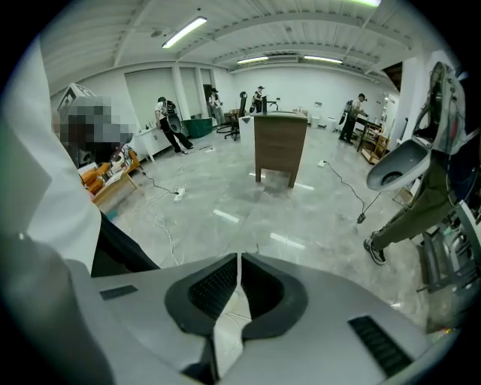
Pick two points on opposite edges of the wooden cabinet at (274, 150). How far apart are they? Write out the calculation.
Real span ≈ 45.8 cm
Edge pixels: (254, 149), (302, 152)
Span in the image = √((302 - 254)² + (152 - 149)²) = 48 px
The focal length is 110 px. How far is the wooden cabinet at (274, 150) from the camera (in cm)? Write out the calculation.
Distance = focal length × real span / span in the image = 110 × 45.8 / 48 = 105.0 cm
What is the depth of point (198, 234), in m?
0.933
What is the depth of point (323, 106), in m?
3.168
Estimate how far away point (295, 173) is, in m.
1.112
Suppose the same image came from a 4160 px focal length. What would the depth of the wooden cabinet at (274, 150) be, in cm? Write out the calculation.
Distance = focal length × real span / span in the image = 4160 × 45.8 / 48 = 3969.3 cm
